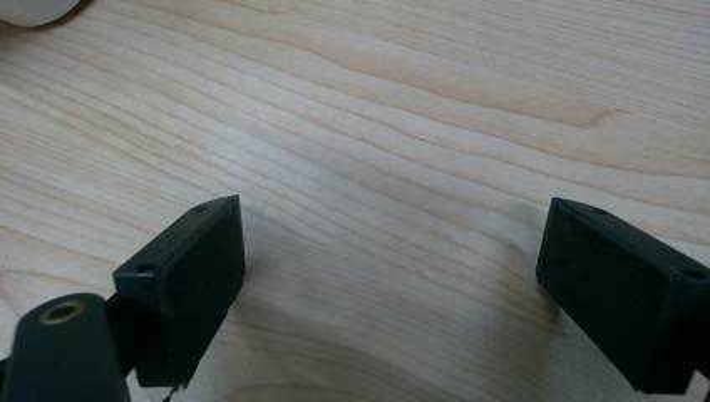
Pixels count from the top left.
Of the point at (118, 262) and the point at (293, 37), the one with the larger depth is the point at (293, 37).
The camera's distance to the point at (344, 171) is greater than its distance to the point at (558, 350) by 1.0 in.
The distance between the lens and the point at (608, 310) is 2.7 in.
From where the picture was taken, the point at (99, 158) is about 4.7 in away.
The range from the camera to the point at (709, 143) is 4.7 in.
